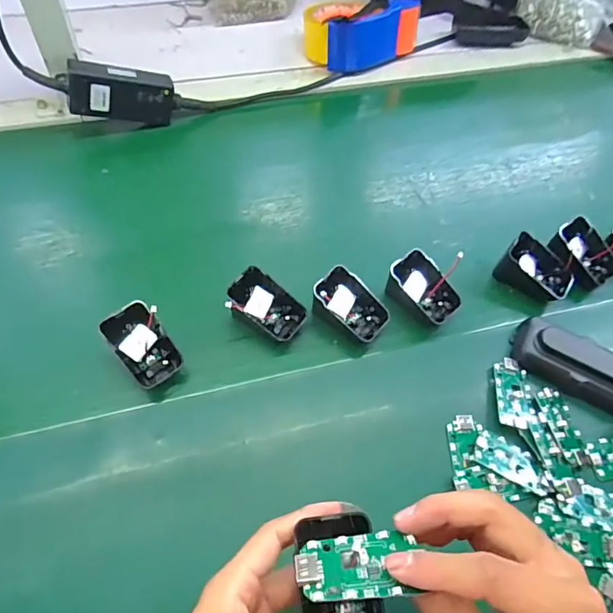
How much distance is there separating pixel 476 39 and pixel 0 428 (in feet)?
2.637

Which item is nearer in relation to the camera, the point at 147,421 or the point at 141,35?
the point at 147,421

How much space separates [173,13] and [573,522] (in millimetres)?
851

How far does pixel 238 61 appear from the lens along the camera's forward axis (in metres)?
0.709

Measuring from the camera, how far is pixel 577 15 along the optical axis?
2.467 feet

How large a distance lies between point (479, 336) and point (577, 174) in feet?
0.942

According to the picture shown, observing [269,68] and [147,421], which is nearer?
[147,421]

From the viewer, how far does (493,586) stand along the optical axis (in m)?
0.203

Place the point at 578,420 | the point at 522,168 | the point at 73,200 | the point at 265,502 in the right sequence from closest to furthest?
the point at 265,502, the point at 578,420, the point at 522,168, the point at 73,200

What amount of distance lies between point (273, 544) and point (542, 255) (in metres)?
0.389

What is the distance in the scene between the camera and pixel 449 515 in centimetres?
23.4

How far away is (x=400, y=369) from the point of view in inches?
16.49

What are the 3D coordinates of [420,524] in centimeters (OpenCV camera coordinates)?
(5.7, 11.0, 23.6)

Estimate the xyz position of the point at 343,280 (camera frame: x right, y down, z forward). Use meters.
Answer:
(0.034, -0.023, 0.442)

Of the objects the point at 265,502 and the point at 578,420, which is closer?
the point at 265,502

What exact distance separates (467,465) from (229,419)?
192 millimetres

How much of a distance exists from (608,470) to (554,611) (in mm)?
234

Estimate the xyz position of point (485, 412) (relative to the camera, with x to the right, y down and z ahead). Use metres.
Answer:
(0.149, 0.089, 0.398)

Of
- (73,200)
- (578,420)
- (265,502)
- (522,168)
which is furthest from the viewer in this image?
(73,200)

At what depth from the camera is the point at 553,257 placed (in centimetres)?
48.2

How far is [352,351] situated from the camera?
443 mm

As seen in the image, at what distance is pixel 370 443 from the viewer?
38.0 centimetres

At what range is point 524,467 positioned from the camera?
37.6 cm
